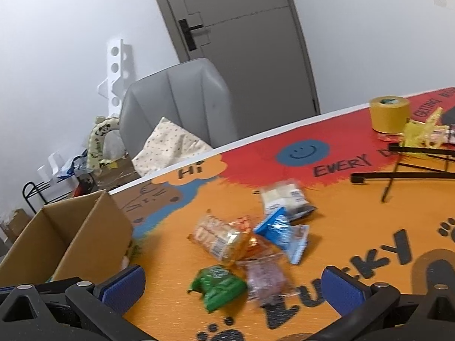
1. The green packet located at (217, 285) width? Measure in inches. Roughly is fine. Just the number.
2
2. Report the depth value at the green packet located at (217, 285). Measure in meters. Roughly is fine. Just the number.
0.26
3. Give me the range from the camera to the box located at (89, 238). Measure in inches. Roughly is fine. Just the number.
12
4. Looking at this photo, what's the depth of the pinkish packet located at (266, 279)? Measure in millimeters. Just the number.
258
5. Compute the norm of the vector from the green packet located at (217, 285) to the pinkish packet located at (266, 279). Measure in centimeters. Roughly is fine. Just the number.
5
